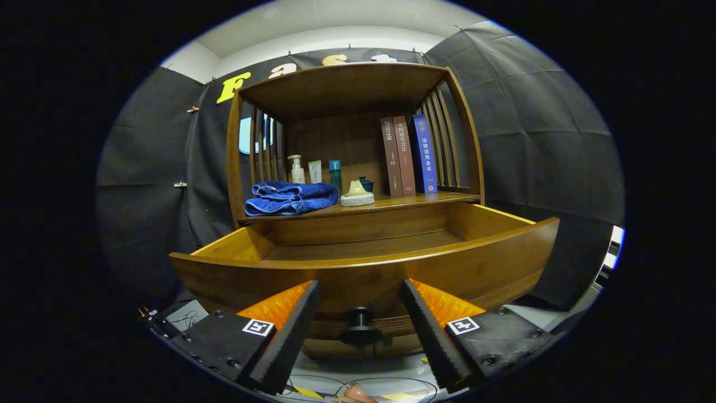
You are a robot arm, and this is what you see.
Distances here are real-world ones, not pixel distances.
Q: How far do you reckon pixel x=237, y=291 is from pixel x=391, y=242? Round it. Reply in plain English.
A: I'd say 13 inches.
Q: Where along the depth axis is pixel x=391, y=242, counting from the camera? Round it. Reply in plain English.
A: Close to 16 inches.
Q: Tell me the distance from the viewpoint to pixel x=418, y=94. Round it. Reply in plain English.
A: I'd estimate 18 inches.
